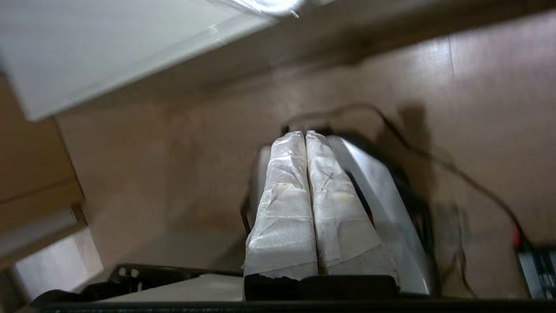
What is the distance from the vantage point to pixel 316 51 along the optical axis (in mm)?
930

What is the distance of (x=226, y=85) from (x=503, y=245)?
1.071m

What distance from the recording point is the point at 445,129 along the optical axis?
814 mm

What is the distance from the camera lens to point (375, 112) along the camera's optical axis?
2.940 ft

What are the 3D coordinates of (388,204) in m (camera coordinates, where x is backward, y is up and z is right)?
(-0.721, -0.123, 0.282)

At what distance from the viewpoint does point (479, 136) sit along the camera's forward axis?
0.778 meters

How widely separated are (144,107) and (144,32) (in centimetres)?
105.4

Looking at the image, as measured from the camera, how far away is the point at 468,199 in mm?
824

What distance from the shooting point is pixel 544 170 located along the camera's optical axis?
730 millimetres

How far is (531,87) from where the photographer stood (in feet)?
2.339

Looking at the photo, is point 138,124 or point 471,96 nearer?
point 471,96

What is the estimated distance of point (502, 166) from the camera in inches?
30.19

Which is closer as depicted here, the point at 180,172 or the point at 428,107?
the point at 428,107

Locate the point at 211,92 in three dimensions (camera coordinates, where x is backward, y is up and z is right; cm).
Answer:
(-117.5, 26.7, -27.6)

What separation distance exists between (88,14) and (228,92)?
0.669 m

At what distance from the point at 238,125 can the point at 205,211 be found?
0.512 meters

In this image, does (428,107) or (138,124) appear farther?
(138,124)

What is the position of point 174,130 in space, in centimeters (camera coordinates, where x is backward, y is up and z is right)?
(-133.7, 12.3, -49.3)

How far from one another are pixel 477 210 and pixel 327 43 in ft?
2.240

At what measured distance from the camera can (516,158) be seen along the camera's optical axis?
751mm

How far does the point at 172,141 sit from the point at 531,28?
1.340 m
